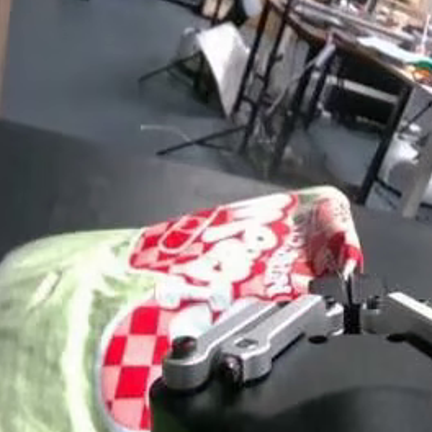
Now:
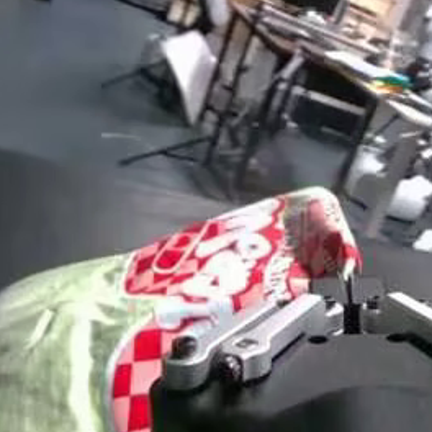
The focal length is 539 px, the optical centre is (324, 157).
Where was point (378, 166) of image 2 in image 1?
[413, 153]
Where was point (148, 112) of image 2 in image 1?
[184, 104]
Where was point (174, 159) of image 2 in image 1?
[209, 148]
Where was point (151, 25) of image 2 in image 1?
[186, 19]
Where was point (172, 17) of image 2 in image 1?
[206, 11]
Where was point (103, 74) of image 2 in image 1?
[141, 68]
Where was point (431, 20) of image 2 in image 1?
out of view
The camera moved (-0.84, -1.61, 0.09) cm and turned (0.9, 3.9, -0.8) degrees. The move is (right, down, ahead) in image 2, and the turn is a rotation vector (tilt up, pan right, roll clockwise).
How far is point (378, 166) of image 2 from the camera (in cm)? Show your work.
Match in image 1: (413, 153)
Lens distortion: small
With the camera's turn undone = (413, 153) rotated by (-0.9, -3.9, 0.8) degrees = (376, 162)
Parallax in y = 162 - 166 = -4 px, too small to triangulate
Estimated depth ≈ 306.3 cm
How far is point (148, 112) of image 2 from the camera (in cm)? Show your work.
Match in image 1: (184, 104)
Lens distortion: small
With the camera's turn undone = (184, 104) rotated by (-0.9, -3.9, 0.8) degrees = (145, 109)
Parallax in x = 145 - 148 = -3 px, too small to triangulate
Estimated depth ≈ 309.4 cm
